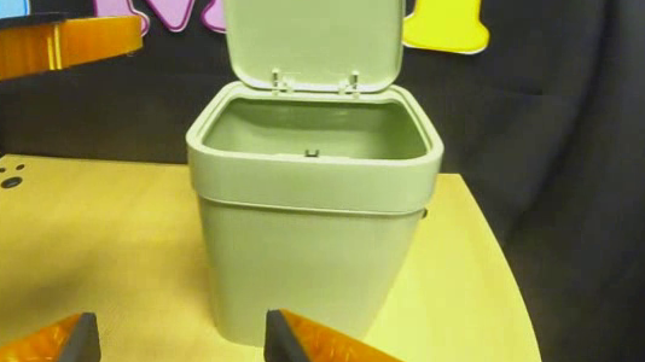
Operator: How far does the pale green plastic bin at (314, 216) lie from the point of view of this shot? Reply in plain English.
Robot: The z-distance from the camera to the pale green plastic bin at (314, 216) is 284 millimetres.
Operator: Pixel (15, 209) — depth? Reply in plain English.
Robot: In camera coordinates, pixel (15, 209) has a depth of 563 millimetres.
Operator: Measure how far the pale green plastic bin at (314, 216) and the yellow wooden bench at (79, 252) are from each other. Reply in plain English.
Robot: As the crow flies, the pale green plastic bin at (314, 216) to the yellow wooden bench at (79, 252) is 423 millimetres.
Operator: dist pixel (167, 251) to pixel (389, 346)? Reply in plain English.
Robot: A straight line from pixel (167, 251) to pixel (389, 346) would be 349 millimetres long.
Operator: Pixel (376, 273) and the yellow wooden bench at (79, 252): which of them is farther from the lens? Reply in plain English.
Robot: Seen from the camera, of pixel (376, 273) and the yellow wooden bench at (79, 252) the further one is the yellow wooden bench at (79, 252).
